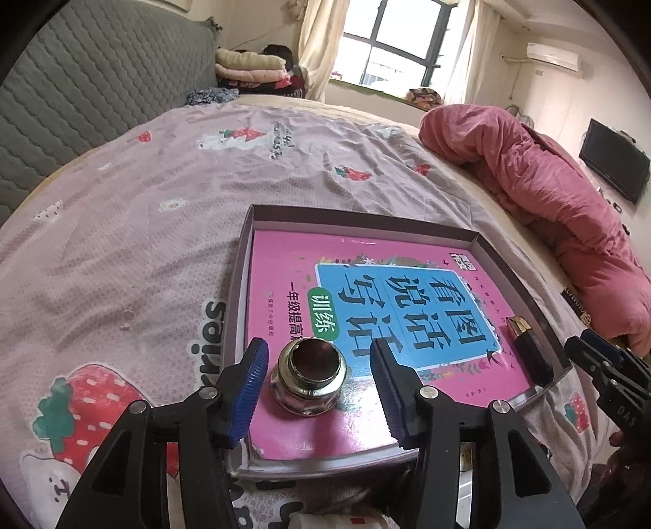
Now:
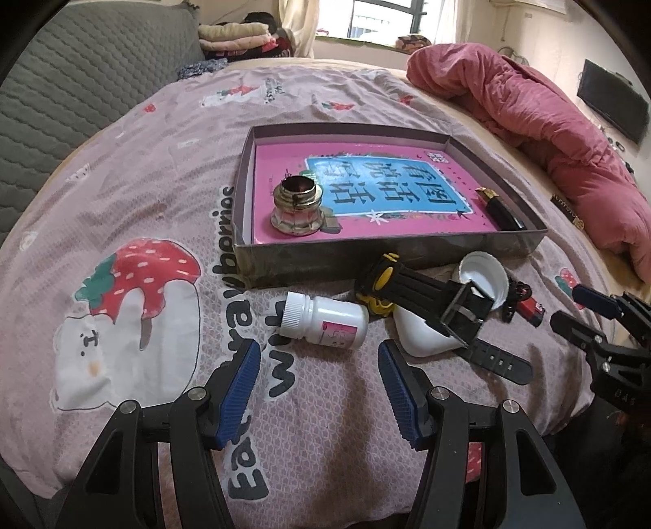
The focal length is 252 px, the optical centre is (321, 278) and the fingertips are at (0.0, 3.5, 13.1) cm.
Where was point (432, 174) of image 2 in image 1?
[461, 293]
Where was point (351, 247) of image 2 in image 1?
[376, 471]
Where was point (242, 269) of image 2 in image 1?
[238, 479]
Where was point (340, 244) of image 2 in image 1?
[364, 469]
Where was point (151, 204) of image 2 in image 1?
[113, 308]
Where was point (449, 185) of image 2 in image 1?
[478, 309]
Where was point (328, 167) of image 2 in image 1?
[344, 285]
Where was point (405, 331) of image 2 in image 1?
out of view
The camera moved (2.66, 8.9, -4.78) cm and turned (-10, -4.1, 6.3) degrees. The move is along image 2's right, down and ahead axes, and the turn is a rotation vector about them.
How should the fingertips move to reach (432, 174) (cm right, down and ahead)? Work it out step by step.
Same point in image 1: (461, 293)
Lens distortion: too large to triangulate
Estimated depth: about 27.7 cm
Right of the camera: about 14.1 cm
Down from the camera: about -13.3 cm
Offset = (right, down, depth) - fingertips = (14.1, -13.3, 27.7) - (0.0, 3.5, 13.1) = (14.1, -16.8, 14.6) cm
Between the fingers? no
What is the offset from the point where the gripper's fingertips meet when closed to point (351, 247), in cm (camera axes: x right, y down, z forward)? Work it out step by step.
Same point in image 1: (376, 471)
Lens distortion: too large to triangulate
Estimated depth: about 15.3 cm
Right of the camera = (x - centre x) * depth / focal length = (351 - 321) * 15.3 / 252 = 1.8 cm
Down from the camera = (y - centre y) * depth / focal length = (247 - 278) * 15.3 / 252 = -1.9 cm
Offset = (right, down, depth) - fingertips = (1.8, -1.9, 15.3) - (0.0, 3.5, 13.1) = (1.8, -5.4, 2.2) cm
Between the fingers? no
